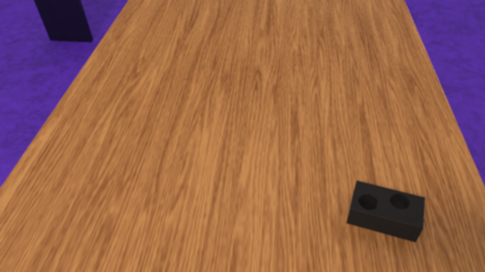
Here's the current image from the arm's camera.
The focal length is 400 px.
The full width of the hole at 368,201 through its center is 0.025 m.
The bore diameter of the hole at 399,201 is 0.025 m.
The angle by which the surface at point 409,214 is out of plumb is 90 degrees.
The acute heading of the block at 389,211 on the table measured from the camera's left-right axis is 21 degrees.
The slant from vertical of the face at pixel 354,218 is 0 degrees.
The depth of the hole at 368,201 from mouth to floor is 0.021 m.
